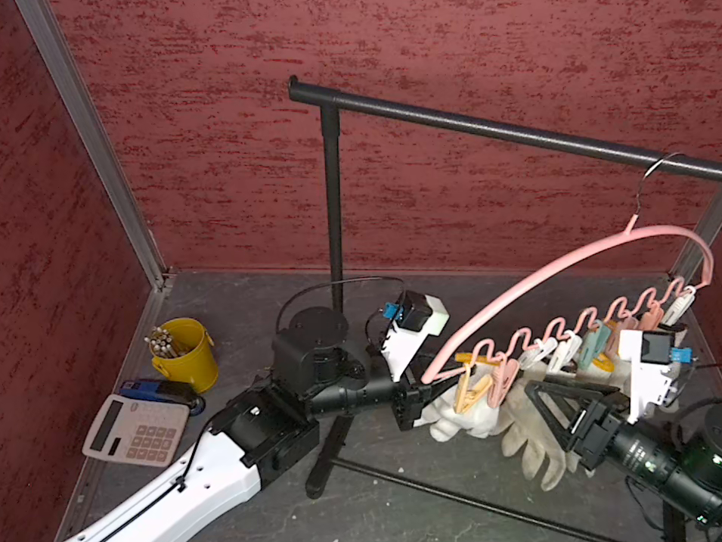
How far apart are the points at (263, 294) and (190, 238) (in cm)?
20.0
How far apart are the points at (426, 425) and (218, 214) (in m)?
0.677
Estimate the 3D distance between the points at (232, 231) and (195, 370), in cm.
35.4
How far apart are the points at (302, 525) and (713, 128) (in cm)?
100.1
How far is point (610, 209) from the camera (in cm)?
112.3
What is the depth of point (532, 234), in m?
1.173
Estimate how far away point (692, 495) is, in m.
0.495
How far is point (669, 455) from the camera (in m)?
0.511
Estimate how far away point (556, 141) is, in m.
0.487
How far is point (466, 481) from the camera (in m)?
0.929
